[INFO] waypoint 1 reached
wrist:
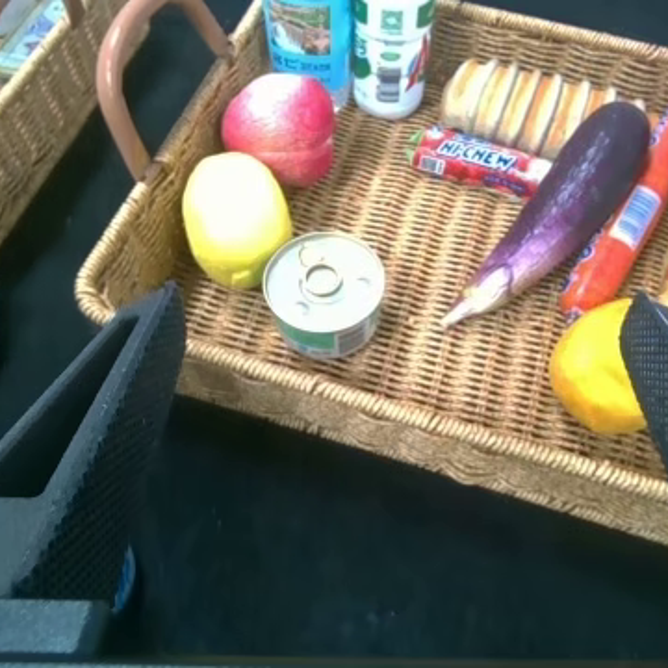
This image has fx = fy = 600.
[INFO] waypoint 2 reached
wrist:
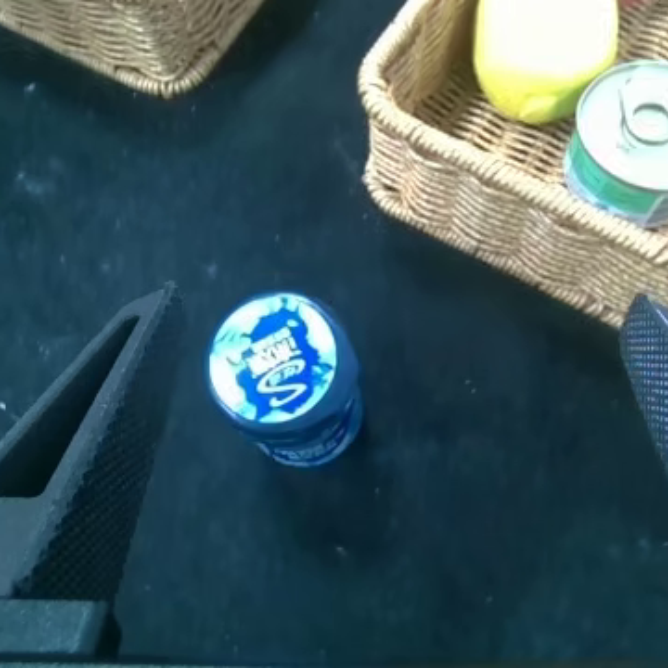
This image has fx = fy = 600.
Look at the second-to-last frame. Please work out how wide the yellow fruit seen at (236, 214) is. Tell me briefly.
The yellow fruit seen at (236, 214) is approximately 5.9cm in width.
